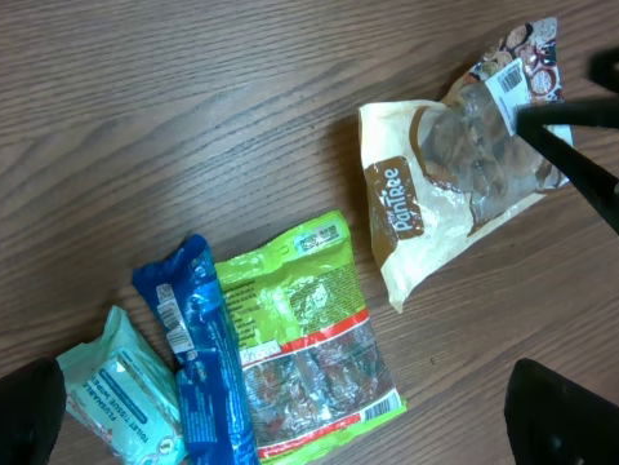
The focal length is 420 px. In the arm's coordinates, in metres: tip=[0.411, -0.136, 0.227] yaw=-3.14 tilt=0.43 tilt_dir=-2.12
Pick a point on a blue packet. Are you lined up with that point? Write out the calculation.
Blue packet: at (176, 283)
Where the gripper would land: (208, 254)
Offset right in the picture ≈ -0.023 m
Offset up in the picture ≈ -0.018 m
Picture right, in the arm's axes = (cos(yaw), sin(yaw)) = (cos(-3.14), sin(-3.14)) = (-1.000, -0.002)
Picture up, in the arm's axes = (-sin(yaw), cos(yaw)) = (0.002, -1.000)
Move = offset right × picture right + offset up × picture up = -0.023 × (-1.000, -0.002) + (-0.018) × (0.002, -1.000) = (0.023, 0.018) m
New position = tip + move = (0.411, -0.136) + (0.023, 0.018) = (0.434, -0.118) m
Distance to move = √(0.023² + 0.018²) = 0.029 m
Lined up (within 0.02 m)? 0.029 ≥ 0.02, so no
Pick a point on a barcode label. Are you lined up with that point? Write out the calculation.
Barcode label: at (319, 238)
Where the gripper would land: (208, 254)
Offset right in the picture ≈ 0.087 m
Offset up in the picture ≈ 0.009 m
Picture right, in the arm's axes = (cos(yaw), sin(yaw)) = (cos(-3.14), sin(-3.14)) = (-1.000, -0.002)
Picture up, in the arm's axes = (-sin(yaw), cos(yaw)) = (0.002, -1.000)
Move = offset right × picture right + offset up × picture up = 0.087 × (-1.000, -0.002) + 0.009 × (0.002, -1.000) = (-0.087, -0.009) m
New position = tip + move = (0.411, -0.136) + (-0.087, -0.009) = (0.324, -0.145) m
Distance to move = √((-0.087)² + (-0.009)²) = 0.087 m
Lined up (within 0.02 m)? 0.087 ≥ 0.02, so no
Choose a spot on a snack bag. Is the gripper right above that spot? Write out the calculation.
Snack bag: at (120, 401)
Where the gripper would land: (208, 254)
Offset right in the picture ≈ -0.060 m
Offset up in the picture ≈ -0.097 m
Picture right, in the arm's axes = (cos(yaw), sin(yaw)) = (cos(-3.14), sin(-3.14)) = (-1.000, -0.002)
Picture up, in the arm's axes = (-sin(yaw), cos(yaw)) = (0.002, -1.000)
Move = offset right × picture right + offset up × picture up = -0.060 × (-1.000, -0.002) + (-0.097) × (0.002, -1.000) = (0.060, 0.097) m
New position = tip + move = (0.411, -0.136) + (0.060, 0.097) = (0.471, -0.039) m
Distance to move = √(0.060² + 0.097²) = 0.114 m
Lined up (within 0.02 m)? 0.114 ≥ 0.02, so no
